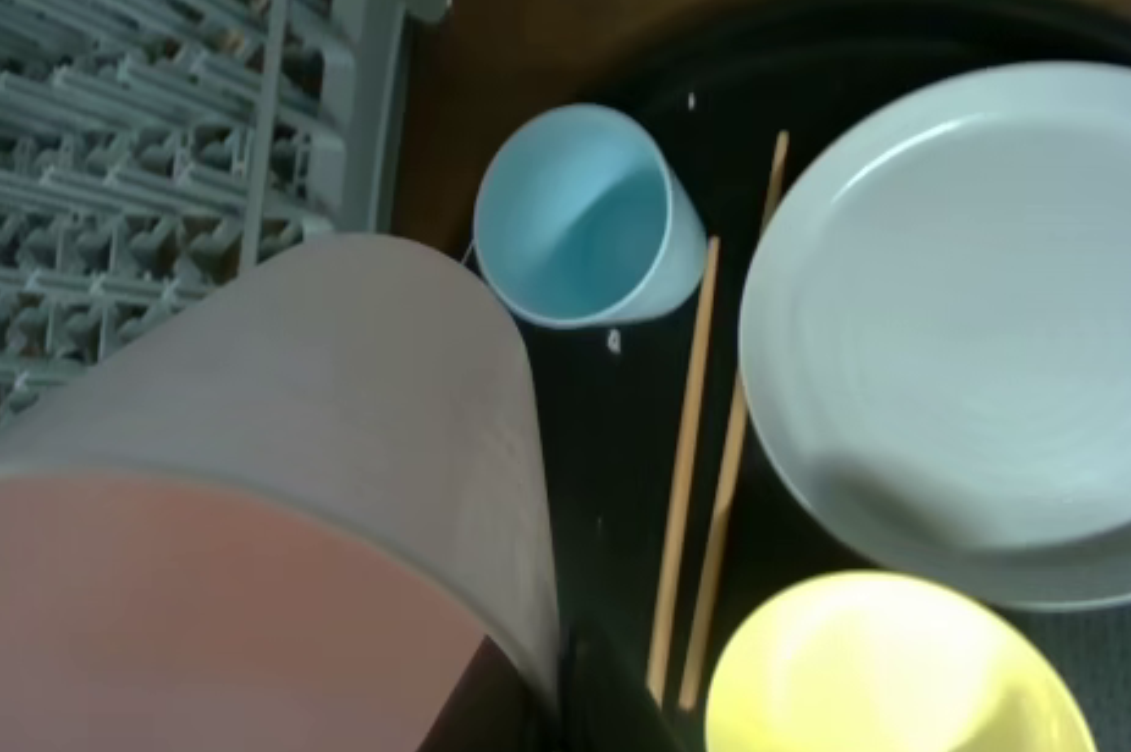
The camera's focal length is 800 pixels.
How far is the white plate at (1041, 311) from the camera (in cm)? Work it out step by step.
Physical size ≈ 19.2 cm
Edge pixels: (1039, 64), (1039, 606)
Apparent size = 606 − 64 = 542 px
Distance from the camera = focal length × physical size / apparent size = 800 × 19.2 / 542 = 28.3 cm
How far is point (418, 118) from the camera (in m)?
0.418
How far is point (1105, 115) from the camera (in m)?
0.275
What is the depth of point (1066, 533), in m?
0.276
